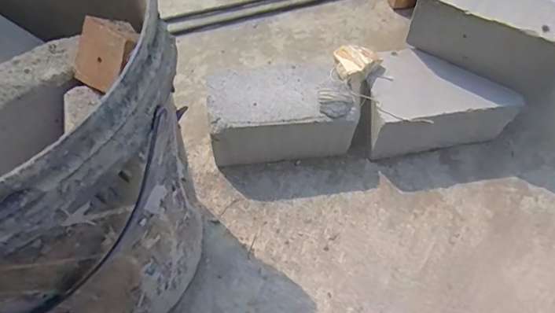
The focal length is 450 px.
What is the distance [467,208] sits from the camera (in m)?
0.638

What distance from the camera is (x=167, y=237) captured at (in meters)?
0.439

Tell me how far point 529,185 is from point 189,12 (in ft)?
2.090

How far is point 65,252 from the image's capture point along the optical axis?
1.021ft

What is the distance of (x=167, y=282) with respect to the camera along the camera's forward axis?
19.47 inches

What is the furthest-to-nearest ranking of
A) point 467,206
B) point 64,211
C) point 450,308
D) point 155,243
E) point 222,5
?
point 222,5 → point 467,206 → point 450,308 → point 155,243 → point 64,211

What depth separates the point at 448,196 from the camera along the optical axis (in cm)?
64.7

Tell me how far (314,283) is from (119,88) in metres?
0.403

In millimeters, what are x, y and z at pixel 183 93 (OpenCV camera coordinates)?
(-151, -100, 726)

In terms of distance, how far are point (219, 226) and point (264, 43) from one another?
35.0 cm

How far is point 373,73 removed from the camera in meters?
0.624

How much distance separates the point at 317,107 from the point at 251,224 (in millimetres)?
183

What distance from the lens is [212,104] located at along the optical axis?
1.965 feet

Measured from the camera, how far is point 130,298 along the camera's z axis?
17.49 inches

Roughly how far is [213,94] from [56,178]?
1.217ft

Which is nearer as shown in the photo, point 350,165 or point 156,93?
point 156,93

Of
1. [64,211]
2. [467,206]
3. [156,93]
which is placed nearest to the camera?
[64,211]

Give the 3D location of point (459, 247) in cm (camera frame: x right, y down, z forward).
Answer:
(24.6, 12.3, 61.2)

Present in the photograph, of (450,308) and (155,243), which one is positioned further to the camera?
(450,308)

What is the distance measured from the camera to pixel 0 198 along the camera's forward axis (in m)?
0.231

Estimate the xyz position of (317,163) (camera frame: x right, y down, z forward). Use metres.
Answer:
(0.060, 0.011, 0.671)

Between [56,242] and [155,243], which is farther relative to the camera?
[155,243]

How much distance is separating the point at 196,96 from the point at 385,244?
372mm
